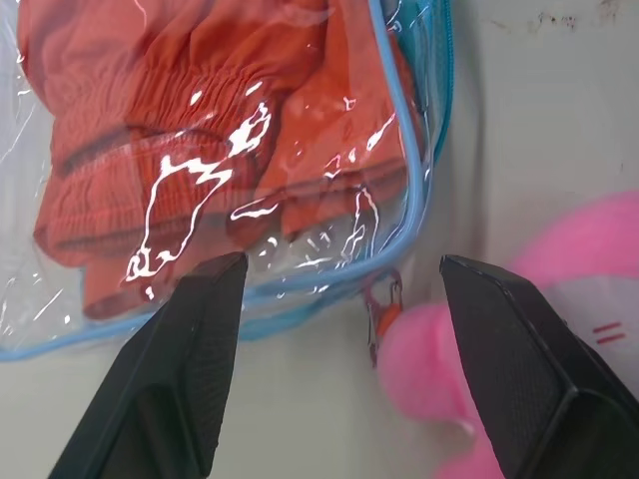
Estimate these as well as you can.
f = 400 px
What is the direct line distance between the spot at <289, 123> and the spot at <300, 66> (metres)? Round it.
Roughly 0.02 m in a straight line.
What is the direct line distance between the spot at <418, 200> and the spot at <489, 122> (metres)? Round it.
Roughly 0.07 m in a straight line.
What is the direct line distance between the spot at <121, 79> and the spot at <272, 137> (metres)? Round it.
Roughly 0.06 m in a straight line.
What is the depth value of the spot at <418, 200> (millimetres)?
It's 119 mm away.
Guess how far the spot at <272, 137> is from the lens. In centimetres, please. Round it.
14 cm.
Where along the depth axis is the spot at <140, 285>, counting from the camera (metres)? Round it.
The depth is 0.14 m.
